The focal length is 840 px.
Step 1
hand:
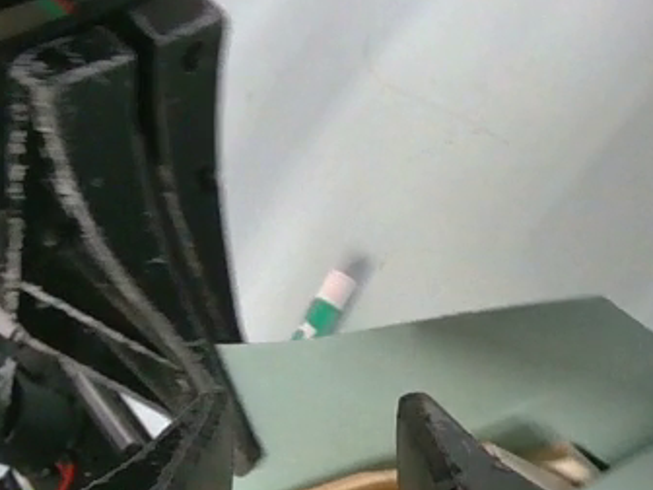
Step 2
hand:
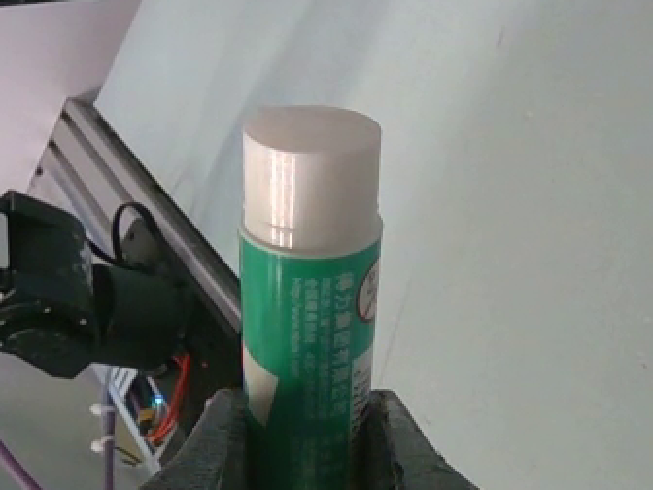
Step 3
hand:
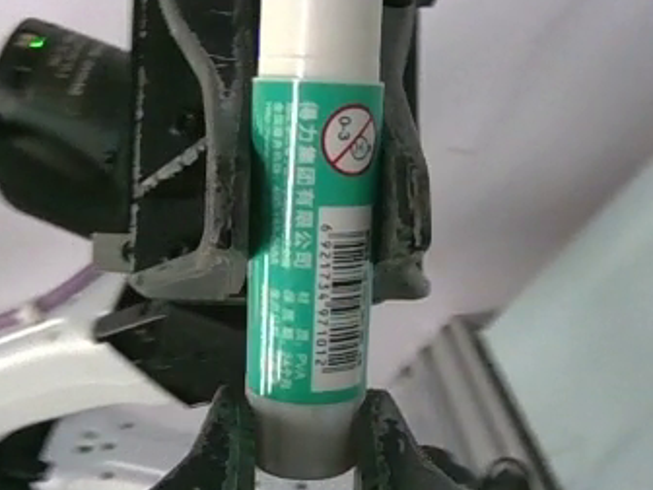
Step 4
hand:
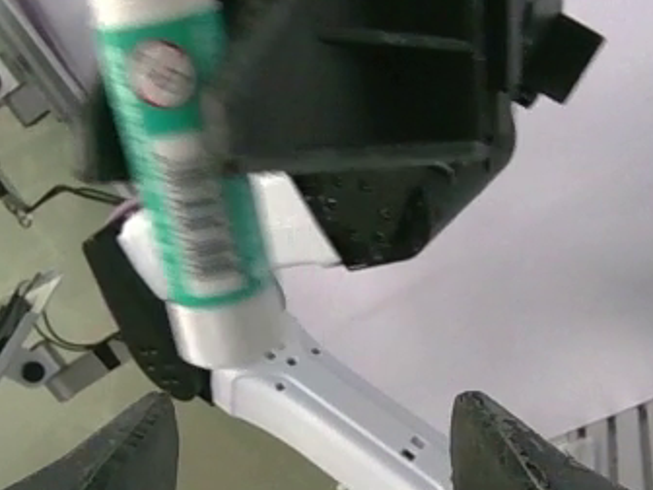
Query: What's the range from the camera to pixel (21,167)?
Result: It's roughly 80.6 cm from the lens.
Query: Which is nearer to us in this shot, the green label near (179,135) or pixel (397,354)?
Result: The nearer one is the green label near (179,135).
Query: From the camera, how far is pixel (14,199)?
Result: About 65.9 cm.
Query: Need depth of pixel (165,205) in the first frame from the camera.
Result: 19.9 cm, roughly.
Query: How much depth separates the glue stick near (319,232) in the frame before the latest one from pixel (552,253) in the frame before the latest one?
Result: Pixel (552,253) in the frame before the latest one is 67.1 cm farther back.
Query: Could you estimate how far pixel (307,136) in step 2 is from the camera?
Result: 10.5 cm or so.
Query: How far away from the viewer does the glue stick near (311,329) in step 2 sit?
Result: 11.2 cm from the camera.
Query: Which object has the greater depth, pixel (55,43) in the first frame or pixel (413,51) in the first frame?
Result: Probably pixel (413,51) in the first frame.
